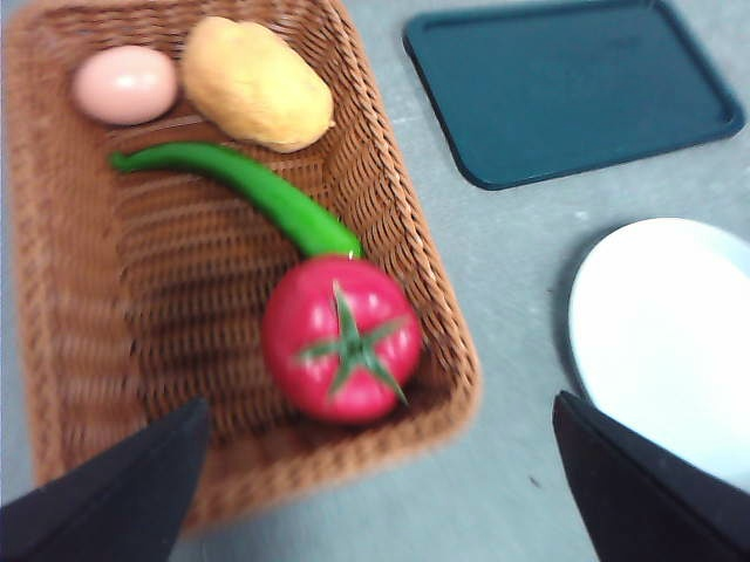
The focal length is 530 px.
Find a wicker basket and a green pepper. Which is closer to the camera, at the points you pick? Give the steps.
Wicker basket: at (53, 353), depth: about 23.2 cm
Green pepper: at (253, 193), depth: about 30.8 cm
Comparison: 23.2 < 30.8
Closer to the camera: wicker basket
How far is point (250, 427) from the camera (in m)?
0.283
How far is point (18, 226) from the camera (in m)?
0.250
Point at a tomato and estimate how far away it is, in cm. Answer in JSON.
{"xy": [342, 340], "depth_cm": 24.1}
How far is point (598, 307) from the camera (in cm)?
35.5
